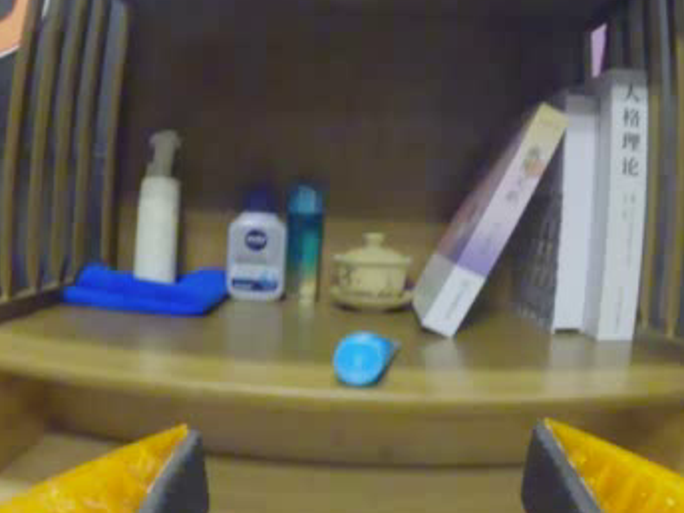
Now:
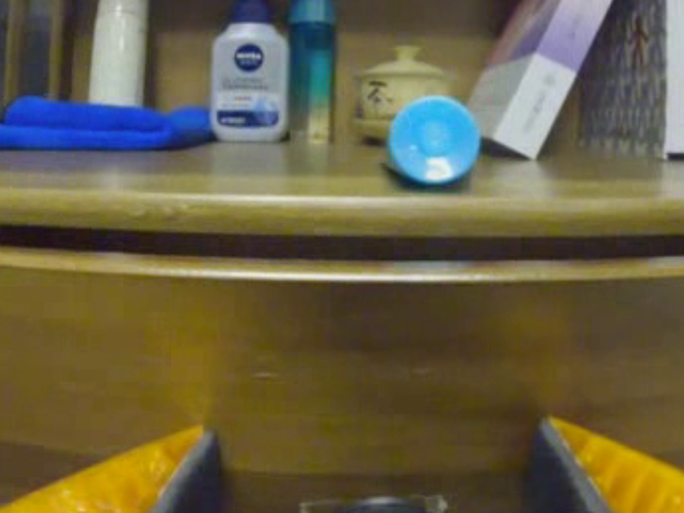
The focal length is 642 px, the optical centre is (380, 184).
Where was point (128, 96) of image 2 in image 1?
[164, 266]
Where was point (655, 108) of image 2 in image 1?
[550, 295]
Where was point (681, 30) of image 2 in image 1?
[571, 240]
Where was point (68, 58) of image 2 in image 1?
[117, 217]
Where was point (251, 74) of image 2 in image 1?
[257, 252]
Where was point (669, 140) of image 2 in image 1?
[557, 320]
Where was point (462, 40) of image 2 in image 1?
[419, 225]
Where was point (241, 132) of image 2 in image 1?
[249, 294]
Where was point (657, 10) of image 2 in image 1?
[556, 223]
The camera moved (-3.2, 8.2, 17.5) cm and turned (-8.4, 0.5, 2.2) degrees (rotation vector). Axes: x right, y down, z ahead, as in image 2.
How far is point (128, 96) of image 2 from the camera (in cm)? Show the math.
Match in image 1: (164, 266)
Lens distortion: too large to triangulate
Depth ≈ 46.4 cm
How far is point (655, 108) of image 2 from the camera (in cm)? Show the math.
Match in image 1: (550, 295)
Lens distortion: too large to triangulate
Depth ≈ 39.3 cm
